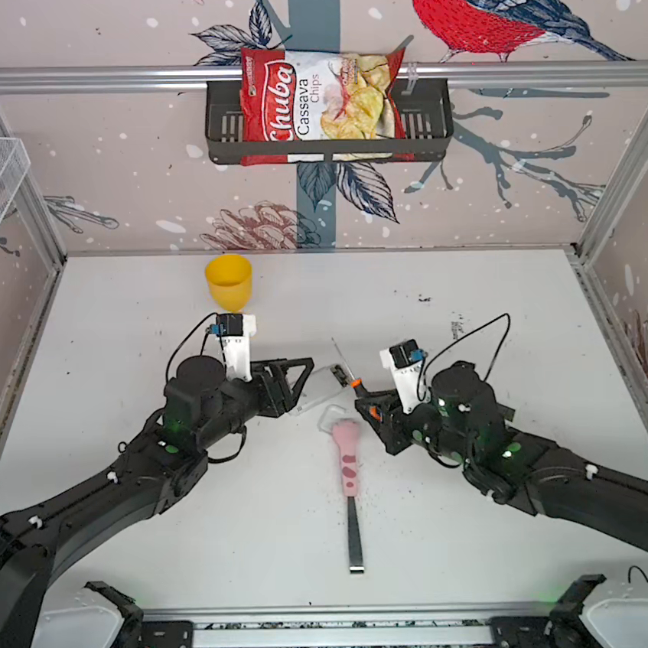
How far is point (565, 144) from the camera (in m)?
1.082
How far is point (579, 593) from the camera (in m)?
0.670
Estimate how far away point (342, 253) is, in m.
1.272
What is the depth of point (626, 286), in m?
1.138
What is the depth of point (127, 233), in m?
1.235
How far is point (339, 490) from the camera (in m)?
0.885
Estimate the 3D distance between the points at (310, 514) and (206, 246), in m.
0.648
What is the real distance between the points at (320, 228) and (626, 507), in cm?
84.5
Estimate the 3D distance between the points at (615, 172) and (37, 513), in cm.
116.2
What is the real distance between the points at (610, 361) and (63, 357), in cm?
104.2
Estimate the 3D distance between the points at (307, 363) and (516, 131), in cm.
64.5
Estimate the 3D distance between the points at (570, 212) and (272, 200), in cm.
65.0
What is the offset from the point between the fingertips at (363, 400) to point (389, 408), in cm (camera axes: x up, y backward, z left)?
0.5, 8.3, -2.5
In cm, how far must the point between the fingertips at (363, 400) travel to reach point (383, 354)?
11.3
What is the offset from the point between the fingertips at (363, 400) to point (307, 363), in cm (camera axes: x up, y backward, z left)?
6.2, 6.0, 8.5
